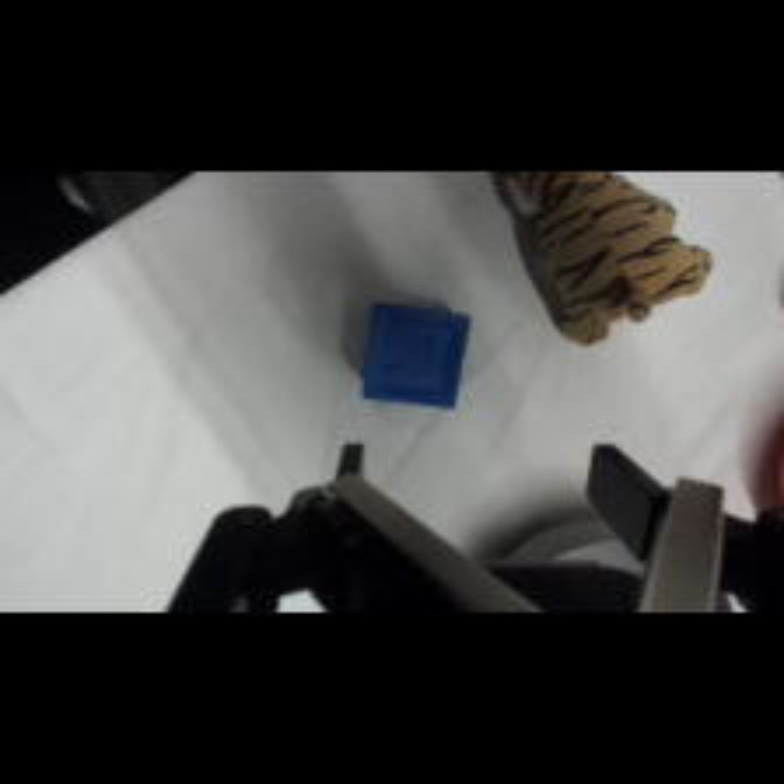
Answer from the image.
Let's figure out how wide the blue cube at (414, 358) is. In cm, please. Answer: Roughly 5.7 cm.
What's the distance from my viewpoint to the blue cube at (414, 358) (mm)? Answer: Looks like 247 mm.
